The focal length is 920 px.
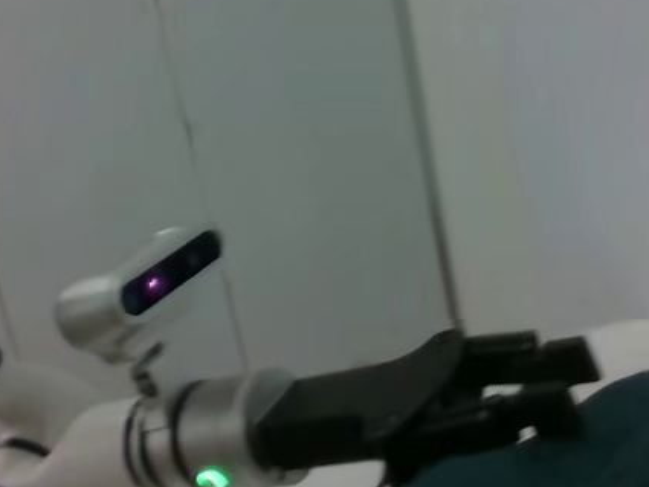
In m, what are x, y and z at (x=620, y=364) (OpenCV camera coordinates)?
(0.261, 0.106, 0.835)

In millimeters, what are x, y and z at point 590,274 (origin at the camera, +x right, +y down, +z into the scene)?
(263, 30, 931)

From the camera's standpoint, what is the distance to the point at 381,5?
1.30m

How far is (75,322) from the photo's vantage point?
18.61 inches

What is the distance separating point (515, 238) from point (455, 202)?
19.5 cm

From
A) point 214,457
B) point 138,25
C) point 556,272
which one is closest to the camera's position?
point 214,457

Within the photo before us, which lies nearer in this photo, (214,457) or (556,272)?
(214,457)

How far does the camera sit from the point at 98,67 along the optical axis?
1.26 metres

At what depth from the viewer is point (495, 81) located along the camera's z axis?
103.2 cm

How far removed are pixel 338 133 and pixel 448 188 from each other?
177 millimetres

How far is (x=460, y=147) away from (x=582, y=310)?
0.32 metres

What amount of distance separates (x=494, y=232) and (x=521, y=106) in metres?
0.23

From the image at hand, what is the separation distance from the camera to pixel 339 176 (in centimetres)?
135.0

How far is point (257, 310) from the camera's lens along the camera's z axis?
4.530 ft

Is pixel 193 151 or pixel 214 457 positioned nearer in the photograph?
pixel 214 457

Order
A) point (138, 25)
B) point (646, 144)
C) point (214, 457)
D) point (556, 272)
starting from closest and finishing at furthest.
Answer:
1. point (214, 457)
2. point (646, 144)
3. point (556, 272)
4. point (138, 25)

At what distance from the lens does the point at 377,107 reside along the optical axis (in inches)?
52.51

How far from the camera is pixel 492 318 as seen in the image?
4.151 ft

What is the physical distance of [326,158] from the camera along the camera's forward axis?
133.9 centimetres

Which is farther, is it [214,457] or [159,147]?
[159,147]

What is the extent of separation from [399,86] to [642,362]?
62.6 cm

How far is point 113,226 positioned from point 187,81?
0.763ft

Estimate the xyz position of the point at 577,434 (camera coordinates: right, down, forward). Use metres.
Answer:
(0.104, 0.079, 0.392)
